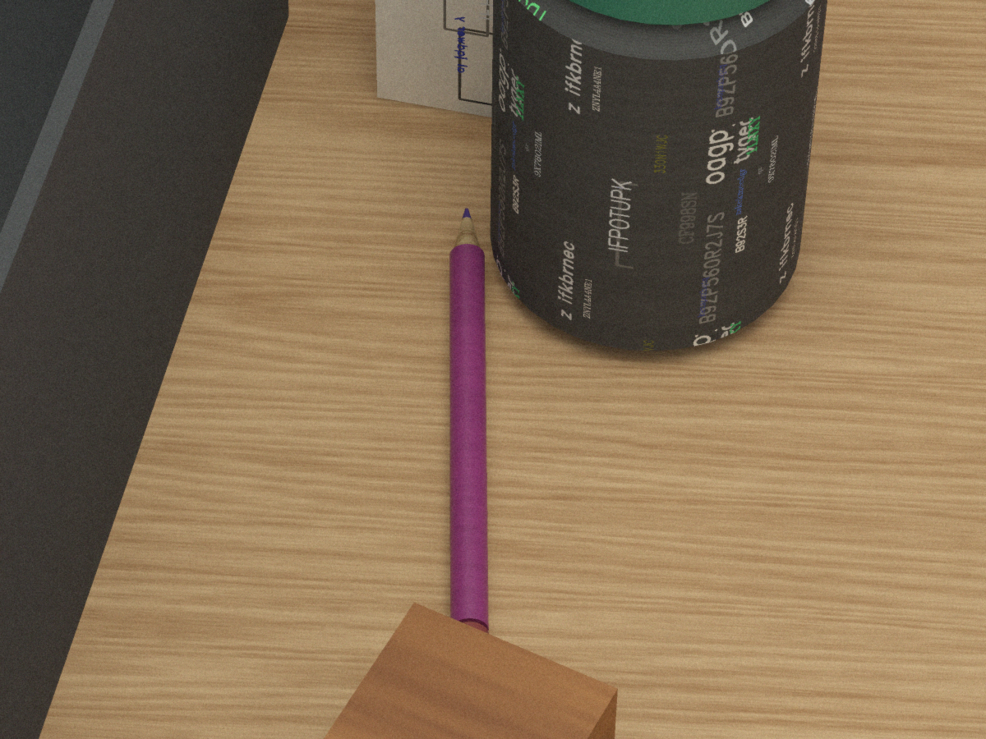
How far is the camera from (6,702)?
687 mm

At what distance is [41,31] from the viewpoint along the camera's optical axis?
2.770 feet

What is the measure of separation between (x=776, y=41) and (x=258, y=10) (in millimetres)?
149

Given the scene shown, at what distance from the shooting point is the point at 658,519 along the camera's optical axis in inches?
29.75

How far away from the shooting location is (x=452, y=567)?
740 millimetres

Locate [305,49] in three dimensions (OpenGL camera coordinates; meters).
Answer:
(-0.044, 0.075, -0.846)

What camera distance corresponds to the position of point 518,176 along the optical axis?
2.489 feet

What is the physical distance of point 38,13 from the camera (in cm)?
84.8

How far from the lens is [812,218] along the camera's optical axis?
812mm

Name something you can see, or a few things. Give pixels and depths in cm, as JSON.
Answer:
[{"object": "pen", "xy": [467, 431], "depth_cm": 76.1}]

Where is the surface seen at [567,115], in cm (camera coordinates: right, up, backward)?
(1.5, 5.2, -73.1)

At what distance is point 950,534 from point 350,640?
12.8 cm

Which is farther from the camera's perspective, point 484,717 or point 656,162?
point 656,162

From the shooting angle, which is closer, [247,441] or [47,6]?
[247,441]

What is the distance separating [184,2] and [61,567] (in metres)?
0.120

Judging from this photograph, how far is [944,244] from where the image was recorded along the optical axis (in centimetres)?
80.7

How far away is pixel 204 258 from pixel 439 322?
0.056 meters

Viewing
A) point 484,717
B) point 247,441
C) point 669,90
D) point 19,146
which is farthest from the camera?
point 19,146
